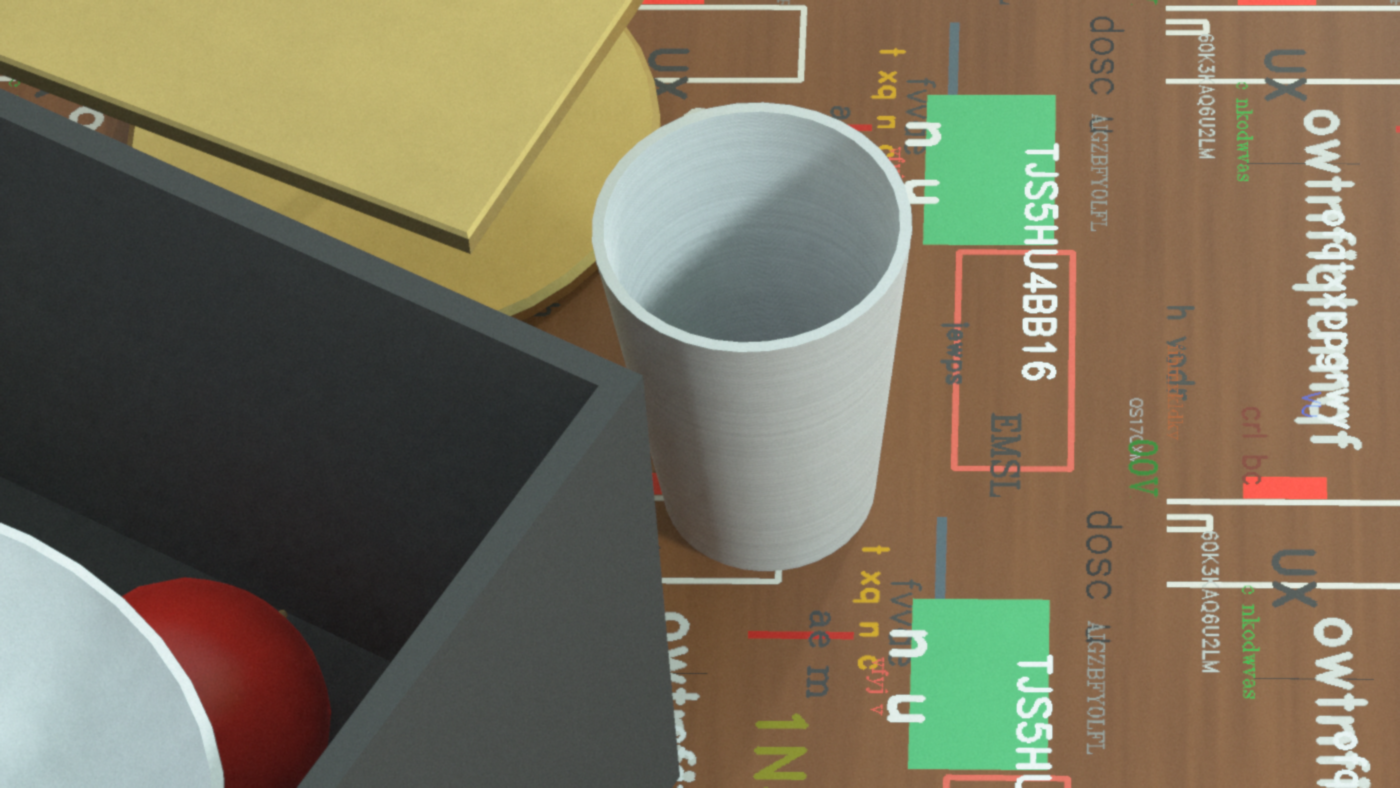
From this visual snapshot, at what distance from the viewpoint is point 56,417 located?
5.265ft

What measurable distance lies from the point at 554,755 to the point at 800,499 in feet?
0.424

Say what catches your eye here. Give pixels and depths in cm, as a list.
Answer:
- cup (758,269): 161.3 cm

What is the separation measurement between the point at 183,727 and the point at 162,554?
0.697ft

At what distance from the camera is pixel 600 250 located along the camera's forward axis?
1.546 meters

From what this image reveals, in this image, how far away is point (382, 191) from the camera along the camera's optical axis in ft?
4.924

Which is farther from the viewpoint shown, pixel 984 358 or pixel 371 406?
pixel 984 358

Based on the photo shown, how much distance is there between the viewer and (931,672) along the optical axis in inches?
62.86

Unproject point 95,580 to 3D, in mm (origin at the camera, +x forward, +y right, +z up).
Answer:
(1435, -142, -44)

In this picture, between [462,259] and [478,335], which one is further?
[462,259]

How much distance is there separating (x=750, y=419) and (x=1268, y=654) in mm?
155

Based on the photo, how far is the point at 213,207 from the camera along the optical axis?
1484mm

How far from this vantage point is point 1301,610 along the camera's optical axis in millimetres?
1603

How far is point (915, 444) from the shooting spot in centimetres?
164.2

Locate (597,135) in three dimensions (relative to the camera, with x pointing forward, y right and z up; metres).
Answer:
(1.703, -0.029, 0.072)

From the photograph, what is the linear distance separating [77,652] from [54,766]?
2.8cm

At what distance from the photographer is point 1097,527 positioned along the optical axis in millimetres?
1623

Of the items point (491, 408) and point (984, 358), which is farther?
point (984, 358)
